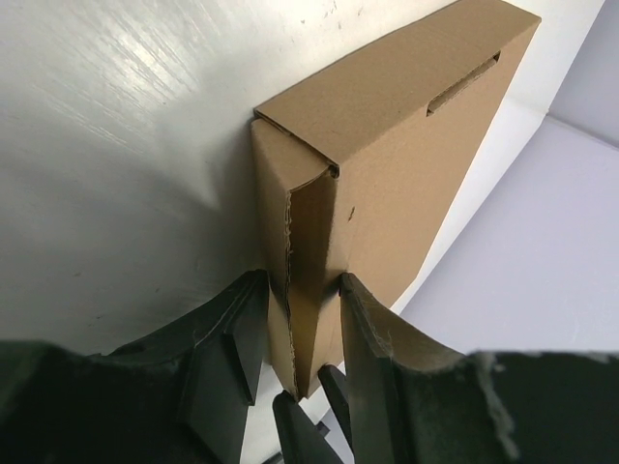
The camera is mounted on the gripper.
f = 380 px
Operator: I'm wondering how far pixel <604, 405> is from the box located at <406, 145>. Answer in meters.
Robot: 0.097m.
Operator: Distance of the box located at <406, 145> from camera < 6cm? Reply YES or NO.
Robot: NO.
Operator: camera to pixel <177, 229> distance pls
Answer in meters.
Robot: 0.105m.
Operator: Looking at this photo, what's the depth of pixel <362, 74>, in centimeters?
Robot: 11.3cm.
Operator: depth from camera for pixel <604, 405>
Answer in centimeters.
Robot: 3.1cm.
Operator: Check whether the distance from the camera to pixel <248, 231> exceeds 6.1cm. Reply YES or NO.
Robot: YES.
